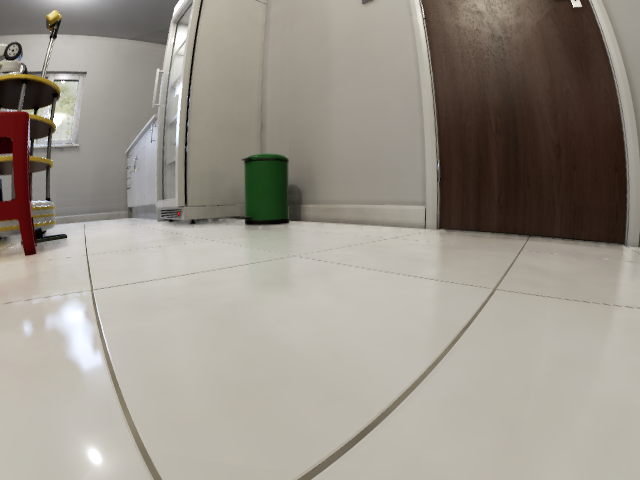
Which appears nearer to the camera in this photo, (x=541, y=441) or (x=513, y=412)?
(x=541, y=441)

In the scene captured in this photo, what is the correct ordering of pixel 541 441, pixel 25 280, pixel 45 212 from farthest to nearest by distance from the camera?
pixel 45 212 → pixel 25 280 → pixel 541 441

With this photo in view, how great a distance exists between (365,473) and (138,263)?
585mm

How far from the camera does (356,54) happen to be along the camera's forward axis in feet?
4.427

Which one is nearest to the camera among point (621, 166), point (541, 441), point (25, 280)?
point (541, 441)

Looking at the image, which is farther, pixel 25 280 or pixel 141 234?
pixel 141 234

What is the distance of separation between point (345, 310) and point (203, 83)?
1883 mm

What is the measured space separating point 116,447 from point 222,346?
0.411 feet

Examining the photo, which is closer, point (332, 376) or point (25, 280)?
point (332, 376)

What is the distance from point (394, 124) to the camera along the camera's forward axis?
4.143 feet

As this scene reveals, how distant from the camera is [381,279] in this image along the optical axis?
418 millimetres

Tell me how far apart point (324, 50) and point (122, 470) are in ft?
6.169

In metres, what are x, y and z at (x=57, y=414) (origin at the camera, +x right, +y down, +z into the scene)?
(-0.151, 0.100, 0.099)

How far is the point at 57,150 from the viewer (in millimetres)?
2595

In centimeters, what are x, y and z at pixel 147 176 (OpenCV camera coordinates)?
(-160.5, -59.1, 236.7)

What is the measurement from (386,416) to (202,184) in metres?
1.816

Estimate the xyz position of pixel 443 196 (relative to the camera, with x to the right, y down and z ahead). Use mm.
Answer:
(516, -182, 1145)

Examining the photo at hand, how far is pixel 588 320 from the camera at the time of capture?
0.669 ft

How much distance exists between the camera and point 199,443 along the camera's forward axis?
11.0 cm

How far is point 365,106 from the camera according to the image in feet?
4.464

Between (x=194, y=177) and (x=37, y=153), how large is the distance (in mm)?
3001

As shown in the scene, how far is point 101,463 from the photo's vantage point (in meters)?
0.079

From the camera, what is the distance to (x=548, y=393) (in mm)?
124
